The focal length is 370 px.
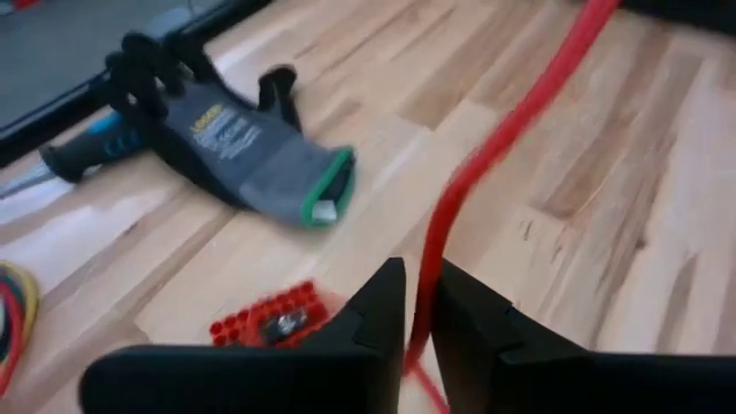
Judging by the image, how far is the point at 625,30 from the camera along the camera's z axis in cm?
39.2

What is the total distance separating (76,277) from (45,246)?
4.2cm

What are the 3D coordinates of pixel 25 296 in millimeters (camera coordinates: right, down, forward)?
(-223, 55, 238)

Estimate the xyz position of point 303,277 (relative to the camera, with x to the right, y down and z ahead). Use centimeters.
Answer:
(-4.5, 4.4, 24.4)

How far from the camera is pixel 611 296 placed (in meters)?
0.229

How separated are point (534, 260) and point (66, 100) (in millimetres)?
406

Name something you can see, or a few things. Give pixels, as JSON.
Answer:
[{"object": "thin red cord", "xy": [495, 137]}]

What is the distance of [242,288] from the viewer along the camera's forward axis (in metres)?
0.241

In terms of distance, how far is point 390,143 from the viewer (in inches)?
12.21

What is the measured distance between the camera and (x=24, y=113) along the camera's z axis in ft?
1.036

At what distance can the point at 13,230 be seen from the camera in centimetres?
27.3

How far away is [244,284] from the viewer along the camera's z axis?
24.2cm

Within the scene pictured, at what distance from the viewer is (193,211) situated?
0.277 m

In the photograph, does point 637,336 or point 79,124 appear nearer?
point 637,336

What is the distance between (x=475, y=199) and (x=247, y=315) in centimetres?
17.4

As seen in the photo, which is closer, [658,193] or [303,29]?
[658,193]

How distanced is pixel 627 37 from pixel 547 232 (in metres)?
0.277

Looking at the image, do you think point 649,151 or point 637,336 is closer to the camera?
point 637,336
